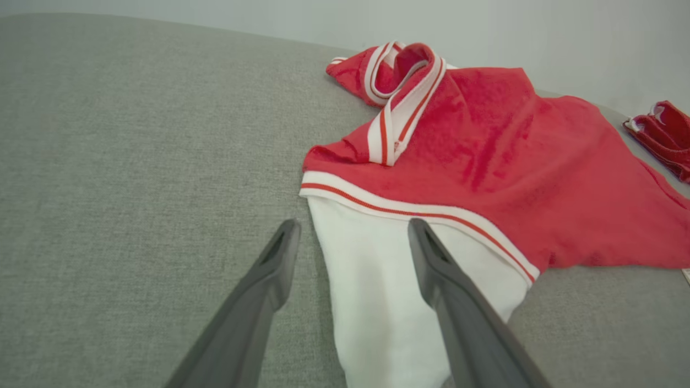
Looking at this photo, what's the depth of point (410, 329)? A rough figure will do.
12cm
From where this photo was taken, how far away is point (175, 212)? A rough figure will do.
15cm
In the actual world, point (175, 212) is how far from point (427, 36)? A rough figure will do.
66cm
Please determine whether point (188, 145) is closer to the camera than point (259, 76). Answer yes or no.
yes
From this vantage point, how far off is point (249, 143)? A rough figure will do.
19cm
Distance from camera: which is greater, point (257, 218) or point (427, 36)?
point (427, 36)
